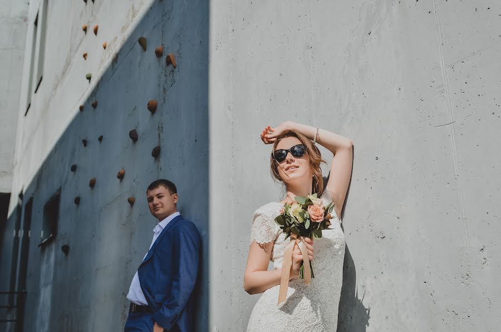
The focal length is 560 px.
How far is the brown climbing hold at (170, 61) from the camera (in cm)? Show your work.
Endpoints: (173, 53), (173, 67)
Physical size ≈ 13.8 cm
Size in pixels = 67 − 53 = 14 px
Depth = focal length × physical size ÷ size in pixels = 560 × 13.8 ÷ 14 = 552.0 cm
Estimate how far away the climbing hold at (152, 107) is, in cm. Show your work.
Endpoints: (152, 99), (152, 114)
Physical size ≈ 15.0 cm
Size in pixels = 114 − 99 = 15 px
Depth = focal length × physical size ÷ size in pixels = 560 × 15.0 ÷ 15 = 560.0 cm
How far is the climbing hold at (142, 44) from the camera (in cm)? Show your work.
Endpoints: (143, 36), (143, 51)
Physical size ≈ 16.2 cm
Size in pixels = 51 − 36 = 15 px
Depth = focal length × physical size ÷ size in pixels = 560 × 16.2 ÷ 15 = 604.8 cm
